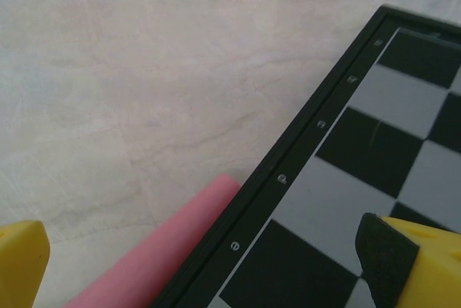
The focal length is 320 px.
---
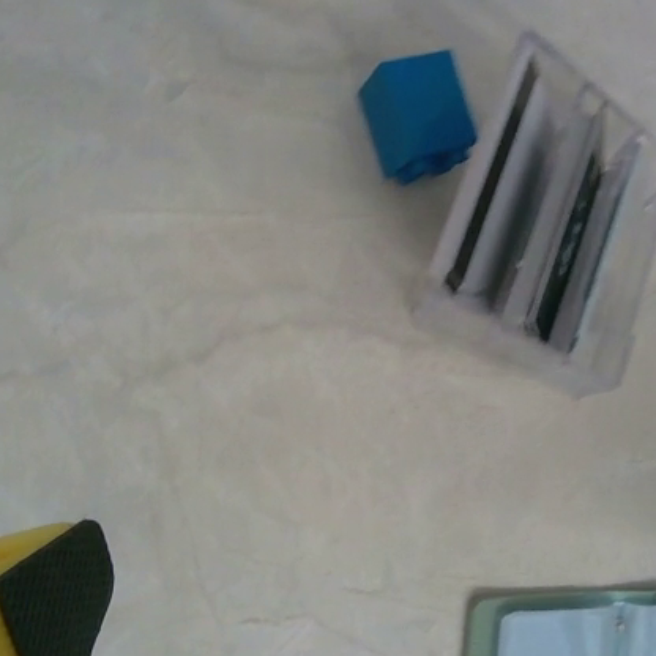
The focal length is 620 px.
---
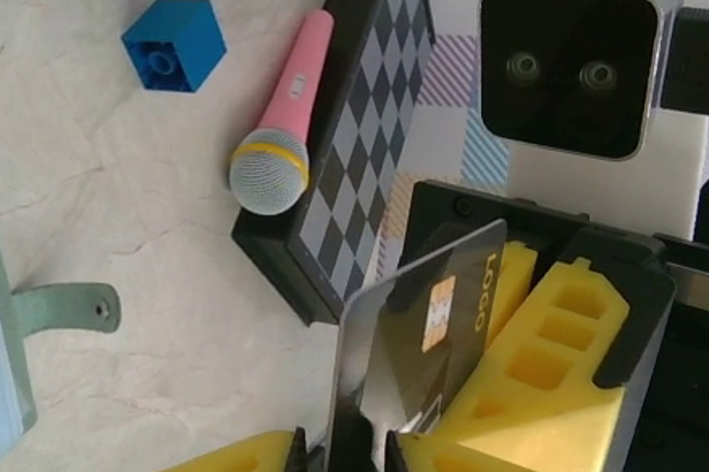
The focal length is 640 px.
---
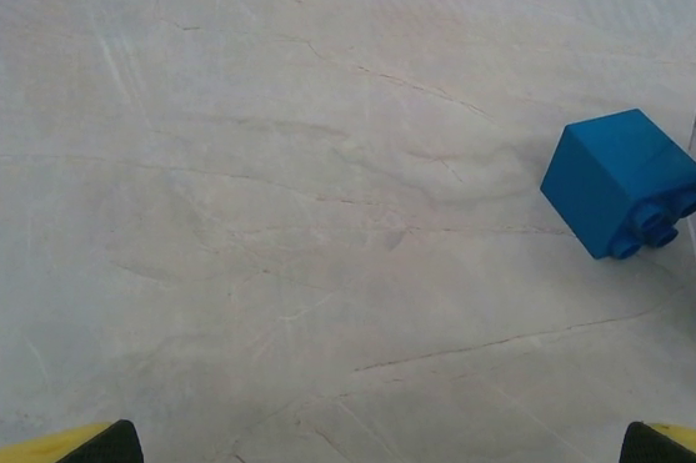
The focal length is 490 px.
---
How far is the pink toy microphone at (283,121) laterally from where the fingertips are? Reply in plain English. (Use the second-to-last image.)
The left/right displacement of the pink toy microphone at (283,121) relative to the tool tip is 1.5 inches to the left.
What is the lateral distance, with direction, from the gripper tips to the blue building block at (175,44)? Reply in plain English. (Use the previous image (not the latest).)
Taken left-right from the claw, the blue building block at (175,44) is located 3.1 inches to the left.
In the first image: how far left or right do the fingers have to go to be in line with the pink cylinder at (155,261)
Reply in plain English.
The side offset from the fingertips to the pink cylinder at (155,261) works out to 0.9 inches to the left.
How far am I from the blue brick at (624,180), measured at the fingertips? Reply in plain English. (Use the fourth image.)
From the fingertips, the distance to the blue brick at (624,180) comes to 4.7 inches.
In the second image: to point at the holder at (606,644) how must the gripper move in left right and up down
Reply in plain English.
Aiming the tool tip at the holder at (606,644) without moving forward requires 3.7 inches to the right and 7.5 inches down.
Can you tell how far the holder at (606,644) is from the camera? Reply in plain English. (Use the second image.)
The depth of the holder at (606,644) is 11.4 inches.
